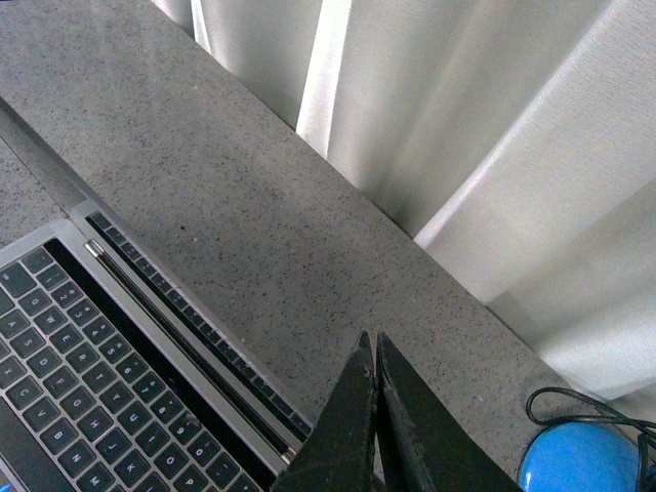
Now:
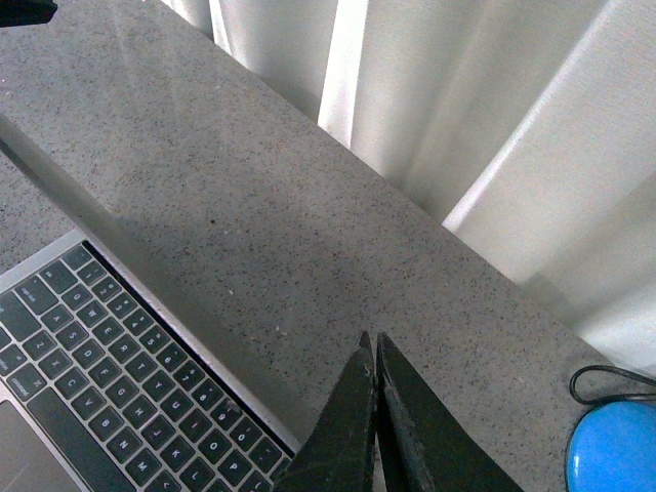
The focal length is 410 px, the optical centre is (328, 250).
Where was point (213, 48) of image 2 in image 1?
[193, 46]
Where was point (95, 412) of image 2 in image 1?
[48, 424]
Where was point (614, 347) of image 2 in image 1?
[571, 370]
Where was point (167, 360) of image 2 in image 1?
[127, 370]
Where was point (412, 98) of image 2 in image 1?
[389, 115]
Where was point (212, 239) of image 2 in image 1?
[181, 246]
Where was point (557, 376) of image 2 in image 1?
[514, 396]
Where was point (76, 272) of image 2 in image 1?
[35, 275]
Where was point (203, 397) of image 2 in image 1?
[162, 409]
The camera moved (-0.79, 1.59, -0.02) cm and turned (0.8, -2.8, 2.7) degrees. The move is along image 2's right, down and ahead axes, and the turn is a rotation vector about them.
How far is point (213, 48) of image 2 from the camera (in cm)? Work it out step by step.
Same point in image 1: (193, 46)
Lens distortion: small
With the camera's turn undone = (193, 46) rotated by (-0.8, 2.8, -2.7) degrees = (207, 62)
Shift in y = 62 - 48 = 14 px
Pixels from centre = 62 - 250 = -188 px
Depth = (focal length × move down - pixels from centre × move ahead) / shift = (410 × 1.59 - (-188) × (-0.02)) / 14 = (651.9 - 3.76) / 14 = 648.14 / 14 = 46.3 cm
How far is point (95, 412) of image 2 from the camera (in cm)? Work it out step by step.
Same point in image 1: (48, 424)
Lens distortion: small
With the camera's turn undone = (48, 424) rotated by (-0.8, 2.8, -2.7) degrees = (83, 438)
Shift in y = 438 - 412 = 26 px
Pixels from centre = 438 - 250 = 188 px
Depth = (focal length × move down - pixels from centre × move ahead) / shift = (410 × 1.59 - 188 × (-0.02)) / 26 = (651.9 - (-3.76)) / 26 = 655.66 / 26 = 25.2 cm
